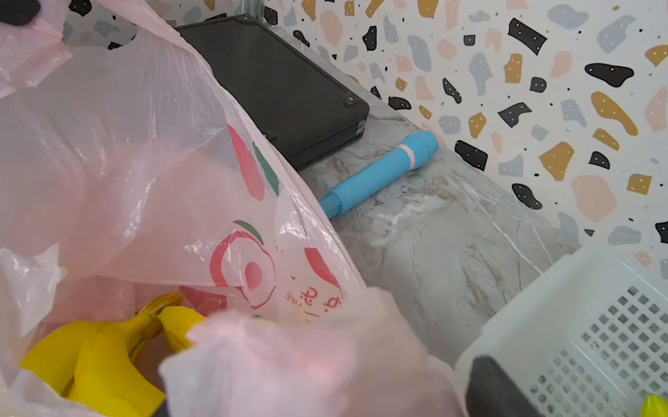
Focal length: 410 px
What distance is there between the spot at pixel (x=395, y=319) and the spot at pixel (x=121, y=161)? Answer in inches. Return JSON.
Answer:
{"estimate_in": 10.3}
Guess how far the spot at pixel (x=464, y=337) is from the lens. Answer in inches. Return JSON.
Answer:
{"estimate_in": 17.5}
What's the range from the camera to the spot at pixel (x=667, y=56)? Answer in inches. Return JSON.
Answer:
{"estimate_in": 17.1}
Based on this photo, what's the distance between the spot at pixel (x=623, y=28) and the spot at pixel (x=409, y=58)? Answer in inches. Return JSON.
Answer:
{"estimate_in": 11.7}
What's the distance between the spot at pixel (x=84, y=363) and the spot at pixel (x=464, y=337)? Answer in inches. Return JSON.
Answer:
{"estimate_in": 13.2}
Of the spot at pixel (x=623, y=28) and the spot at pixel (x=121, y=161), which lies nearer to the camera? Return JSON.
Answer:
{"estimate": "spot at pixel (x=121, y=161)"}
Please compare the spot at pixel (x=395, y=319) and the spot at pixel (x=409, y=58) and say which is nearer to the camera. Return JSON.
Answer:
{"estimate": "spot at pixel (x=395, y=319)"}
